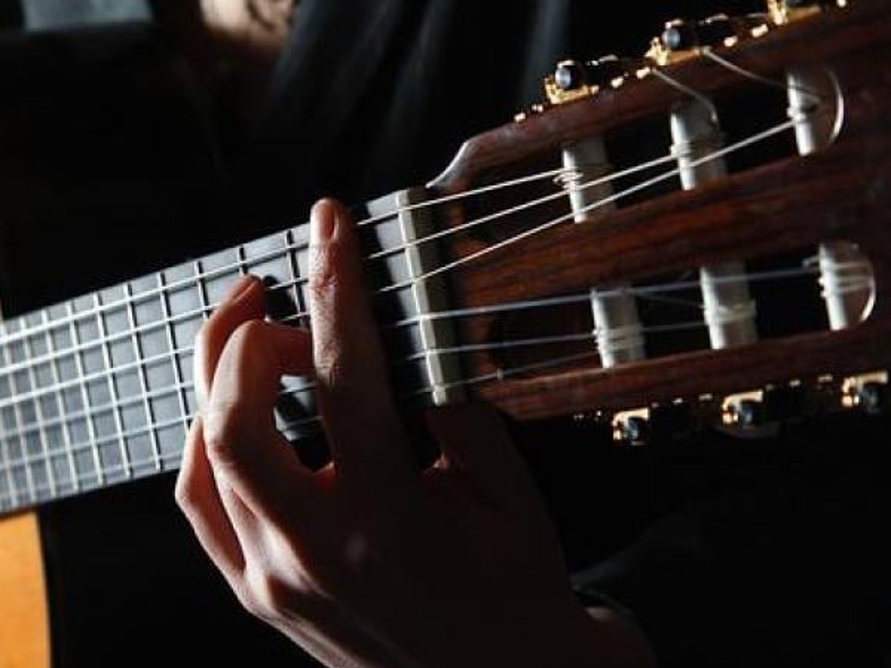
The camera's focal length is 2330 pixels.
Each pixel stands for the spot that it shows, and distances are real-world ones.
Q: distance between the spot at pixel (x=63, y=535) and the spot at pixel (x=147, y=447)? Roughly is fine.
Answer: 8 cm
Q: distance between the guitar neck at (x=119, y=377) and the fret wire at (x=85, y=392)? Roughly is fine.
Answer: 2 cm
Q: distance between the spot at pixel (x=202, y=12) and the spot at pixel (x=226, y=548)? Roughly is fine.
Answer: 24 cm
